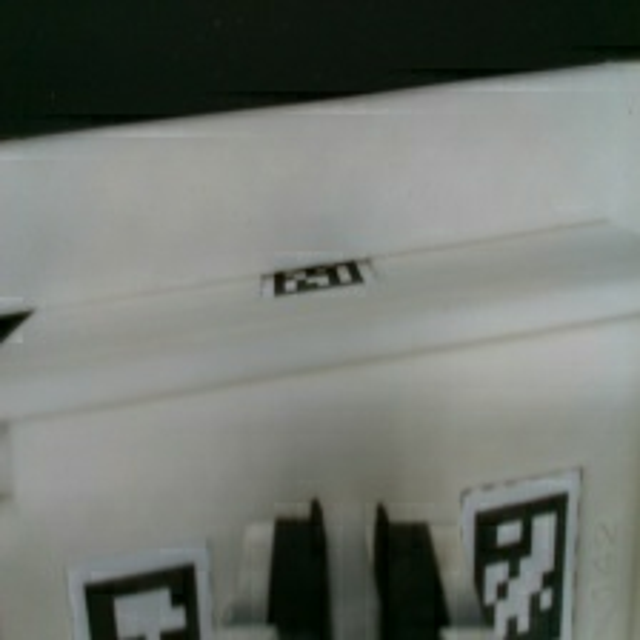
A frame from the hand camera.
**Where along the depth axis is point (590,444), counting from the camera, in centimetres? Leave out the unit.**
9.5

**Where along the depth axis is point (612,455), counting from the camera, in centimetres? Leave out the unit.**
9.6

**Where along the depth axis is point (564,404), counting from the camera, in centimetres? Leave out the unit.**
9.3

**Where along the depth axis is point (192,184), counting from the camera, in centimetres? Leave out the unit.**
9.8

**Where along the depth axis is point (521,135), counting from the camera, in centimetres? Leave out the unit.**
10.6

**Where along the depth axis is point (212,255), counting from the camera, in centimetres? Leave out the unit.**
10.0

